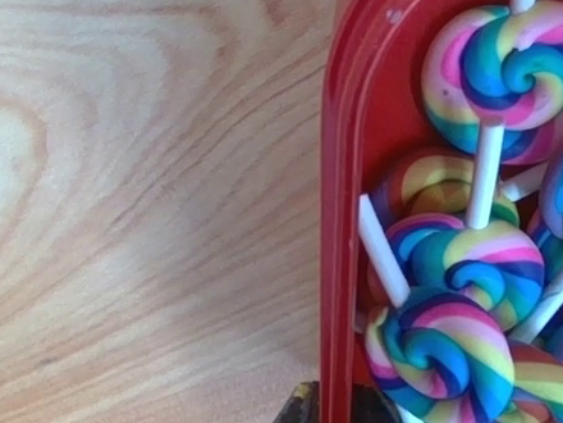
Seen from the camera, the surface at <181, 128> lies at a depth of 0.140 m.
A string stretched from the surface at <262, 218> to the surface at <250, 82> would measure 0.024 m.
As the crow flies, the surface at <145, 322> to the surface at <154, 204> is 0.025 m.
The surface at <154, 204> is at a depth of 0.147 m.
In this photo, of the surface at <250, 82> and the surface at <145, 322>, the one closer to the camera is the surface at <250, 82>.
